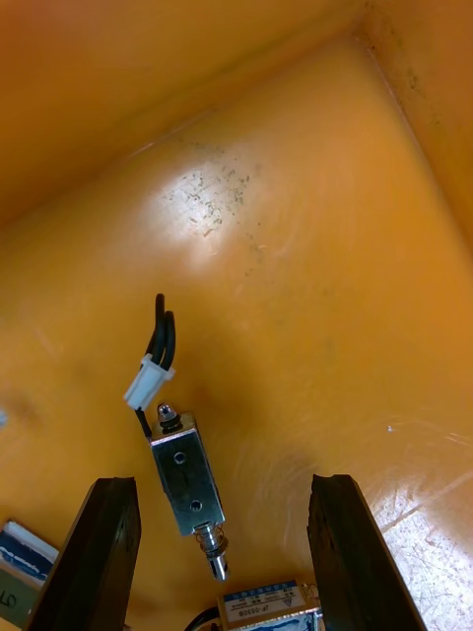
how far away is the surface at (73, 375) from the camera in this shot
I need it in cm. 11.9
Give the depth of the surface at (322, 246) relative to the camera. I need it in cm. 12.5
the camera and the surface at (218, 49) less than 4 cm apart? No.
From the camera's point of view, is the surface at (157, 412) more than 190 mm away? No.
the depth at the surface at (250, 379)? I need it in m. 0.125
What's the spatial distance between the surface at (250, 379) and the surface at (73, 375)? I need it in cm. 5.5
